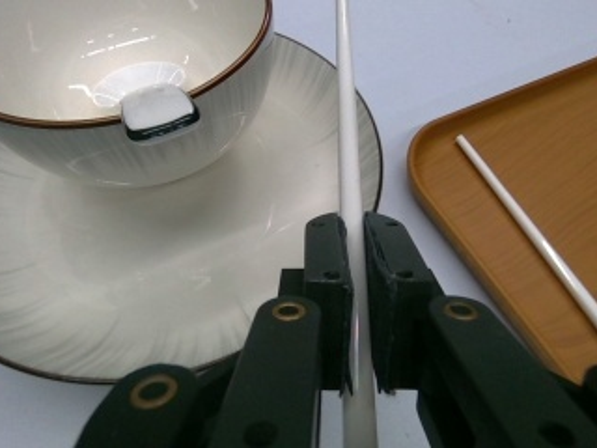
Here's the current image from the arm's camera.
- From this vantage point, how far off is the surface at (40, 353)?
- 0.130 metres
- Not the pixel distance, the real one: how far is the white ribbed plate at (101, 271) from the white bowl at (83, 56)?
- 0.094 metres
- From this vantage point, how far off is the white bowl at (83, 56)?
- 0.178 metres
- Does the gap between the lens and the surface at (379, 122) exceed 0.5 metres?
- nope
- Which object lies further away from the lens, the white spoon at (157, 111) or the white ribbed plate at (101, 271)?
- the white ribbed plate
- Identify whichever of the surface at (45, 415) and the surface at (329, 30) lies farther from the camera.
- the surface at (329, 30)
